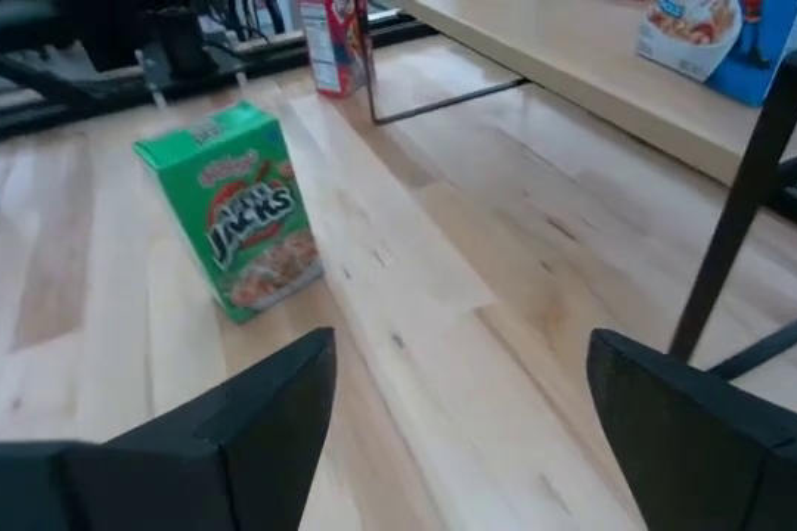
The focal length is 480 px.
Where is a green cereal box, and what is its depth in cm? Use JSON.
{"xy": [219, 167], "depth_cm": 25.9}
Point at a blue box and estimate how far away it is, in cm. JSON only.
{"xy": [720, 39], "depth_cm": 18.0}
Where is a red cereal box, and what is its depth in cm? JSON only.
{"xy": [341, 83], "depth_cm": 57.3}
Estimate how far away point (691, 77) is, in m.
0.199
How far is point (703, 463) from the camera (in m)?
0.069
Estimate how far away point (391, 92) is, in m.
0.584
